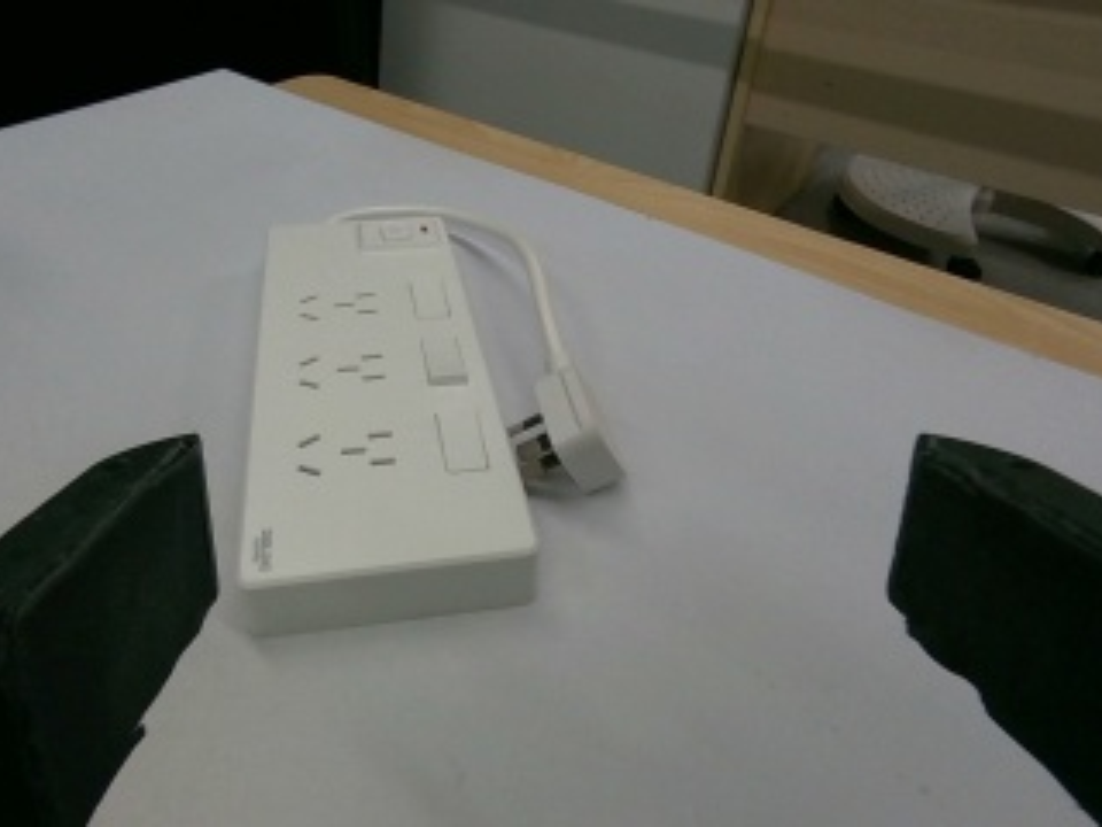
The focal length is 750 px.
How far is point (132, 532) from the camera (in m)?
0.073
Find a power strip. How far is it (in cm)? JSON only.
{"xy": [387, 518], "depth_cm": 22.1}
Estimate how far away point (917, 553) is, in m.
0.088
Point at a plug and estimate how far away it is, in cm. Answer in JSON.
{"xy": [559, 439], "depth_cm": 24.3}
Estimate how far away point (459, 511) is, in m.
0.224
